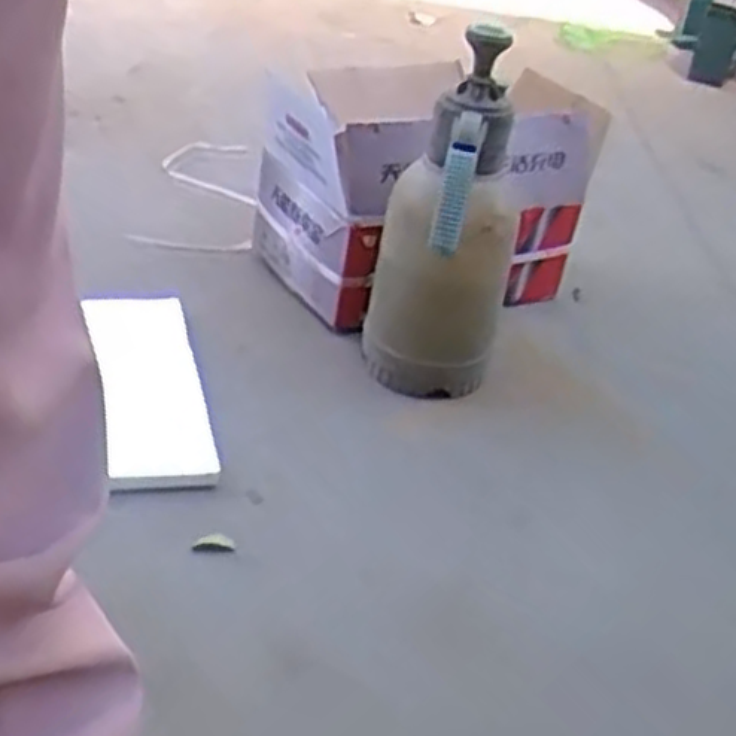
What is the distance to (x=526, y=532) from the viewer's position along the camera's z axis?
0.859 m

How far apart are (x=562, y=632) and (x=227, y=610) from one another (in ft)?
0.797

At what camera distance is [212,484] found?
877 millimetres

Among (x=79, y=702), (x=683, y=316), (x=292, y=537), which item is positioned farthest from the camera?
(x=683, y=316)

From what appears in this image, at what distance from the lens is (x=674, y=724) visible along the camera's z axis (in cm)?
72.4

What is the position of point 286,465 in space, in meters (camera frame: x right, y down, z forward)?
(-0.071, 0.085, 0.924)

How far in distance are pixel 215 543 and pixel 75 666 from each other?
49.2 cm

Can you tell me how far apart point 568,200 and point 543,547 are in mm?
469

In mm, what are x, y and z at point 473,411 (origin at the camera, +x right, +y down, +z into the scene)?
(102, 43, 1032)

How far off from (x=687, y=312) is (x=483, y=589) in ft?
2.839

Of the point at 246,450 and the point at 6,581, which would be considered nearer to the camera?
the point at 6,581

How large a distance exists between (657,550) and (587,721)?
0.647ft

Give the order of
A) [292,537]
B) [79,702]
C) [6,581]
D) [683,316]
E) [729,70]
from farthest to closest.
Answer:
[729,70] > [683,316] > [292,537] > [79,702] > [6,581]

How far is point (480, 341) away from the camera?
100.2cm

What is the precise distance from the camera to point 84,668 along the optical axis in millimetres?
322

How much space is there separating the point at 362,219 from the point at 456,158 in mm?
187

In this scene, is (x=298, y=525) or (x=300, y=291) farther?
(x=300, y=291)

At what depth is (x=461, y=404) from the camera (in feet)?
3.414

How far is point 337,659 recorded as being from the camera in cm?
73.5

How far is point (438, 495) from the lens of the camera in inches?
35.58

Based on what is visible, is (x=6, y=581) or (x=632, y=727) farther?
(x=632, y=727)

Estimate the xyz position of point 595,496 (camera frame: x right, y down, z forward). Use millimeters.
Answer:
(196, 111, 917)

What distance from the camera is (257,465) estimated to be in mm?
914
